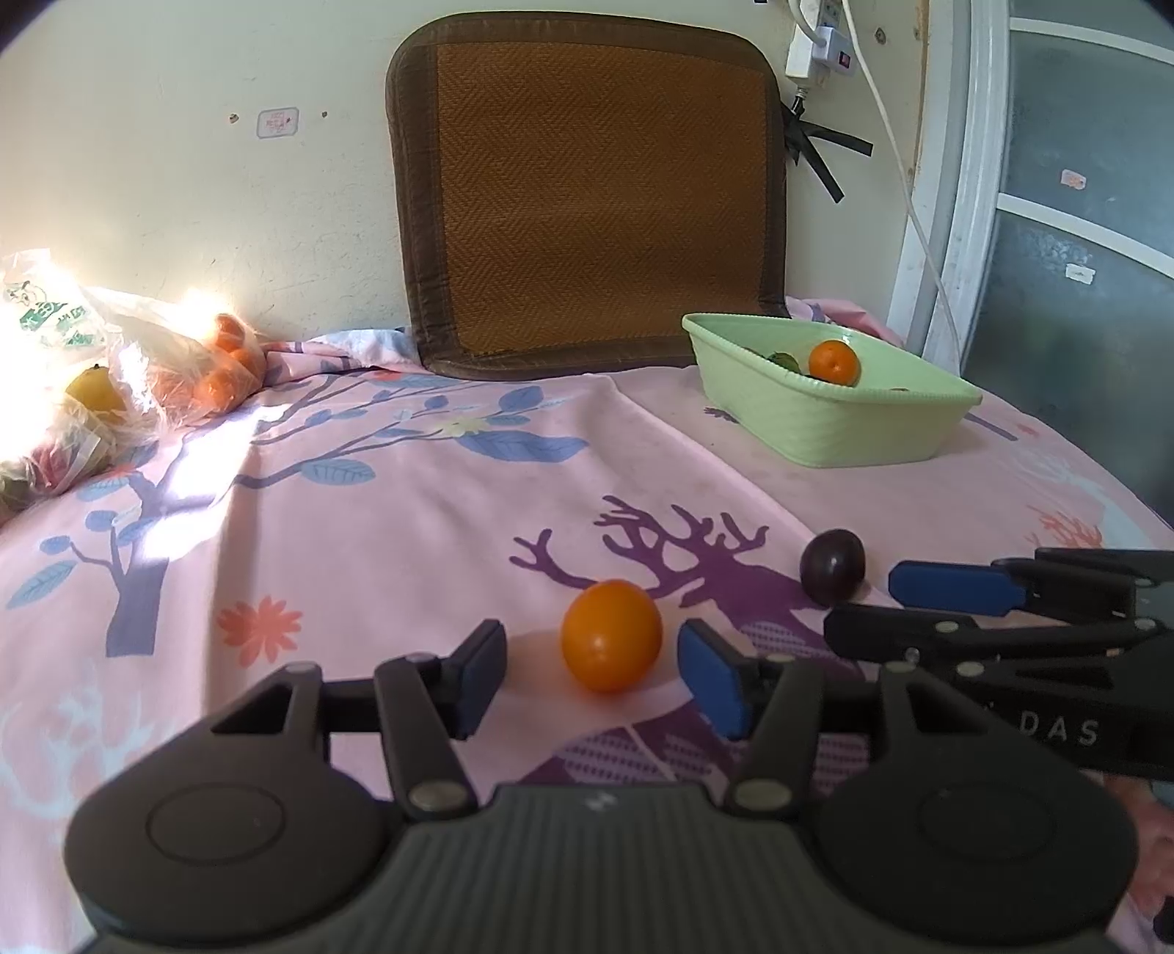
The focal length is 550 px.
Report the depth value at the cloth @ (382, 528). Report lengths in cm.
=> approx. 21 cm
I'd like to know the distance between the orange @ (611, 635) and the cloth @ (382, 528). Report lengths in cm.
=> approx. 12 cm
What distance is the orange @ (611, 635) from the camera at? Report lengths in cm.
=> approx. 14 cm
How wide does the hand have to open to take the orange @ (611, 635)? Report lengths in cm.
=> approx. 3 cm
